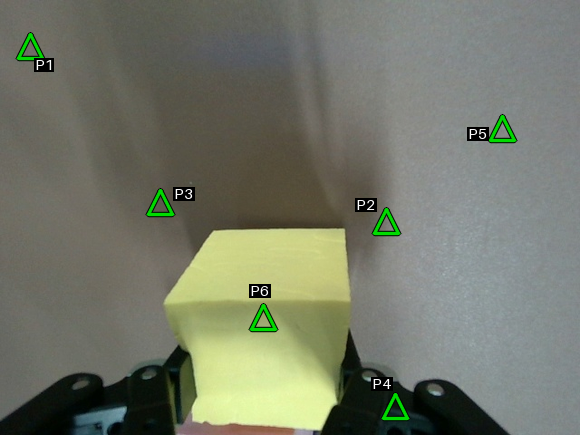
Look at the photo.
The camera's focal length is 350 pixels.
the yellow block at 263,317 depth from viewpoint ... 12.0 cm.
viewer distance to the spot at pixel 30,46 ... 16.6 cm.
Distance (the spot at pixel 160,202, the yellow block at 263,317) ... 9.5 cm.
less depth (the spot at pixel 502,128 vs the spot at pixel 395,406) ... The spot at pixel 395,406.
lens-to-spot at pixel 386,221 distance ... 16.2 cm.
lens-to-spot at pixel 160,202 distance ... 18.1 cm.
